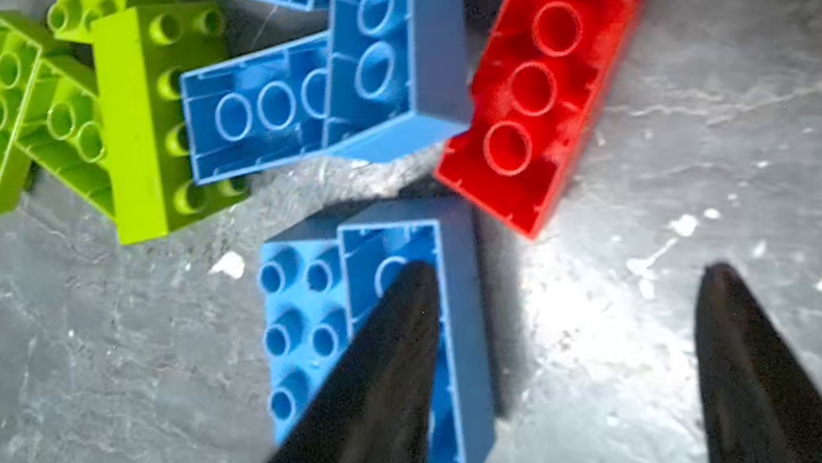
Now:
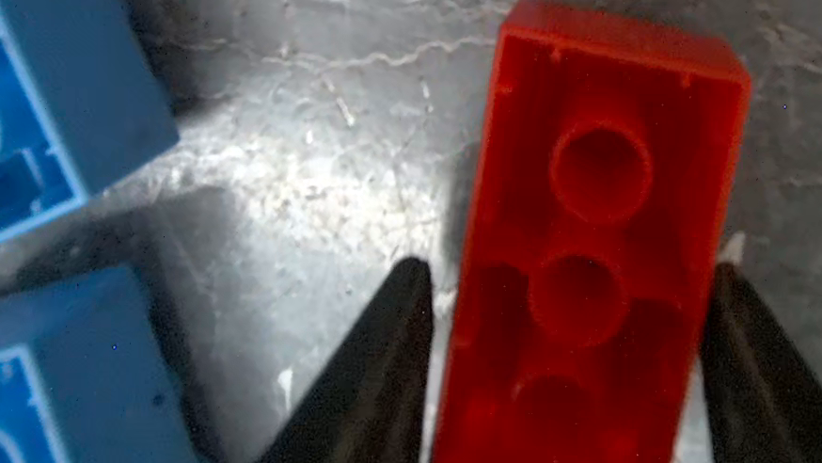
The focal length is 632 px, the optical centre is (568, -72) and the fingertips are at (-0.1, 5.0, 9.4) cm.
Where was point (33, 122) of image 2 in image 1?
[406, 69]
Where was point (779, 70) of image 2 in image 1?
out of view
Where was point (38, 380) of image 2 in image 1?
[439, 240]
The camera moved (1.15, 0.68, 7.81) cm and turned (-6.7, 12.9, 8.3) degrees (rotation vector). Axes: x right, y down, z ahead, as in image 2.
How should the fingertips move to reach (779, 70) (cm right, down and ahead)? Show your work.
In image 1: out of view, so can't triangulate
Depth by eye ≈ 9.9 cm
Right of the camera = (x - centre x) · depth / focal length = (779 - 568) · 9.9 / 632 = 3.3 cm
Down from the camera = (y - centre y) · depth / focal length = (70 - (-72)) · 9.9 / 632 = 2.2 cm
Offset = (right, down, depth) - fingertips = (3.3, 2.2, 9.9) - (-0.1, 5.0, 9.4) = (3.4, -2.8, 0.5) cm
Between the fingers? no
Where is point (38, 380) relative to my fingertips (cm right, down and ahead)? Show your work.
In image 1: (439, 240)
Lens distortion: small
With the camera's turn undone = (439, 240) rotated by (6.7, -12.9, -8.3) degrees = (336, 195)
Parallax in x = 336 - 38 = 298 px
Pixels from centre = 336 - 568 = -232 px
Depth = (focal length · move right - pixels from centre · move ahead) / parallax = (632 · 1.15 - (-232) · 7.81) / 298 = (726.8 - (-1811.92)) / 298 = 2538.72 / 298 = 8.5 cm
Right of the camera ≈ -7.2 cm
Down from the camera ≈ 5.7 cm
Offset = (right, down, depth) - fingertips = (-7.2, 5.7, 8.5) - (-0.1, 5.0, 9.4) = (-7.1, 0.7, -0.9) cm
Between the fingers? no
